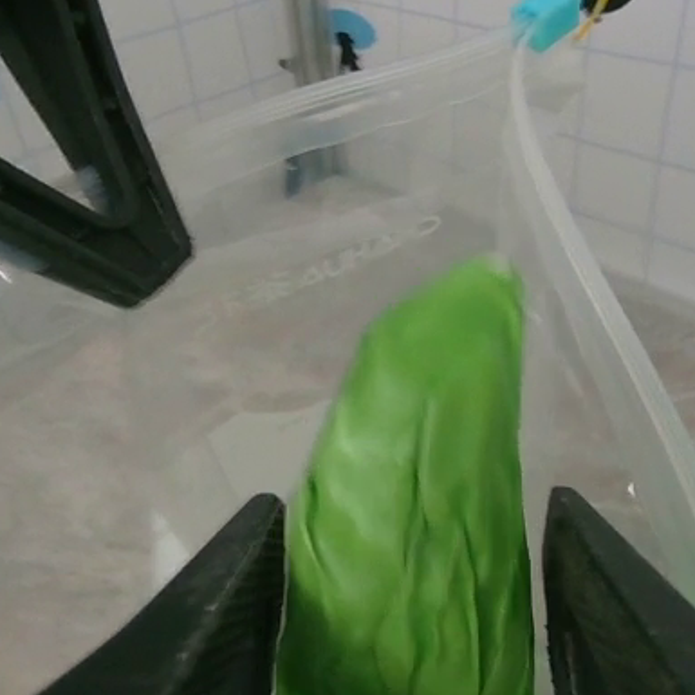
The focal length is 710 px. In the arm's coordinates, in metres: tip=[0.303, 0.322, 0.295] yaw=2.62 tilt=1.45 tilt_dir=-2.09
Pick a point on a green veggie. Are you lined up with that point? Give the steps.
Green veggie: at (419, 452)
Spot straight below the gripper: (413, 529)
Error right in the image ≈ 0.002 m
Error up in the image ≈ 0.001 m
Image right, in the arm's axes = (cos(yaw), sin(yaw)) = (cos(2.62), sin(2.62)) = (-0.867, 0.498)
Image up, in the arm's axes = (-sin(yaw), cos(yaw)) = (-0.498, -0.867)
Move = error right × image right + error up × image up = 0.002 × (-0.867, 0.498) + 0.001 × (-0.498, -0.867) = (-0.002, 0.000) m
Goal = tip + move = (0.303, 0.322) + (-0.002, 0.000) = (0.301, 0.322) m
Distance to move = √((-0.002)² + 0.000²) = 0.002 m
Lined up (within 0.02 m)? 0.002 < 0.02, so yes
